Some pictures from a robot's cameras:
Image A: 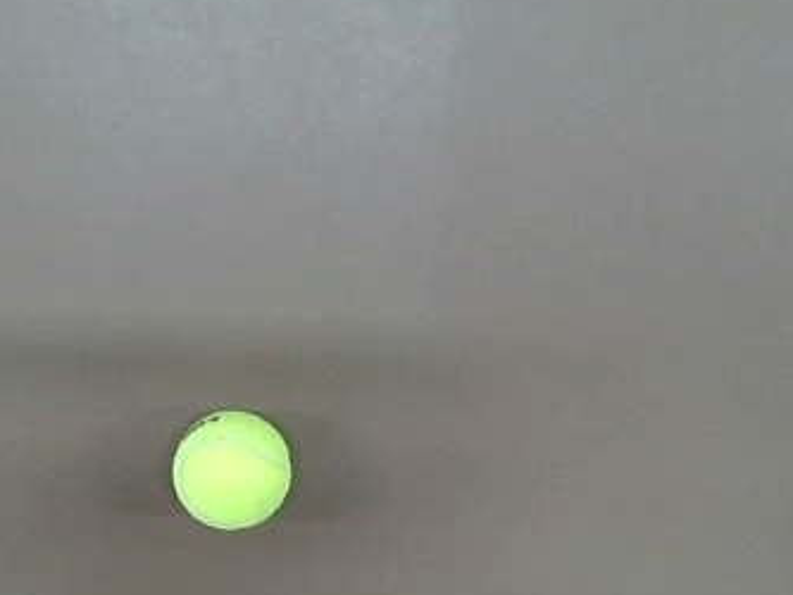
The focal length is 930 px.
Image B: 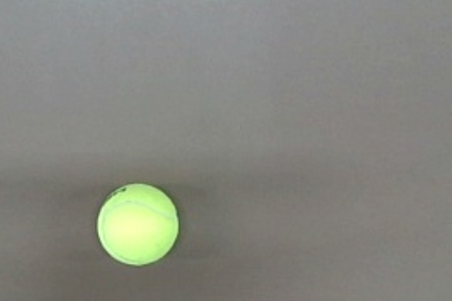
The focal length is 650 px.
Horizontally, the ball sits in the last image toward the left.
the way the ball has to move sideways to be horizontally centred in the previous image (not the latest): right.
